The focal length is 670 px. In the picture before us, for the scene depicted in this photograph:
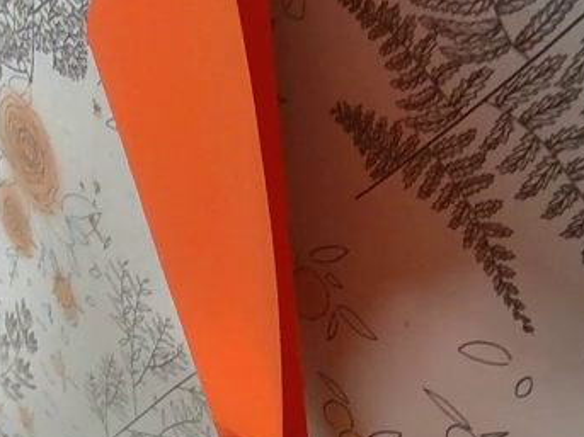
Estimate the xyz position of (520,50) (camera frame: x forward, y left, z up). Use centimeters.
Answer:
(9.1, -3.1, 2.3)

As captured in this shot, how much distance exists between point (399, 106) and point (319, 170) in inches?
0.92

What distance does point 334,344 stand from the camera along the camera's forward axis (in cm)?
13.9

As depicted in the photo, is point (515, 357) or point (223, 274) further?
point (223, 274)

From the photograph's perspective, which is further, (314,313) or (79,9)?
(79,9)

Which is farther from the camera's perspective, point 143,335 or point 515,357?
point 143,335

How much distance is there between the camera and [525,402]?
109 millimetres

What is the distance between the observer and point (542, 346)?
10.4 cm

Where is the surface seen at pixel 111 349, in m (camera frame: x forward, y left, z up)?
(0.228, 0.062, -0.045)

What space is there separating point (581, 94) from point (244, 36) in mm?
48

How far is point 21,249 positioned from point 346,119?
18.6cm

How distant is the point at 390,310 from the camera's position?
125 mm

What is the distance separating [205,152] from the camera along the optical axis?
0.407 ft

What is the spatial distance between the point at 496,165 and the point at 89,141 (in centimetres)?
12.6

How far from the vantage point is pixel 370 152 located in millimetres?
116

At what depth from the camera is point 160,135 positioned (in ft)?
0.464

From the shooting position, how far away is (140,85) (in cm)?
14.4

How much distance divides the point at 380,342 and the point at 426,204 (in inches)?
1.29

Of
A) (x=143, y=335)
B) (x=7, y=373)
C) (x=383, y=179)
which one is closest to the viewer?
(x=383, y=179)

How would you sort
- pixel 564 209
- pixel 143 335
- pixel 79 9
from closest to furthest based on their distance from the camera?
pixel 564 209, pixel 79 9, pixel 143 335

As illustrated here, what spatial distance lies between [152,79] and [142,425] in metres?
0.140

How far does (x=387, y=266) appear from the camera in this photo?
0.122 m

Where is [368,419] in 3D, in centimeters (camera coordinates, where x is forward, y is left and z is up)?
(14.0, -1.6, -4.2)
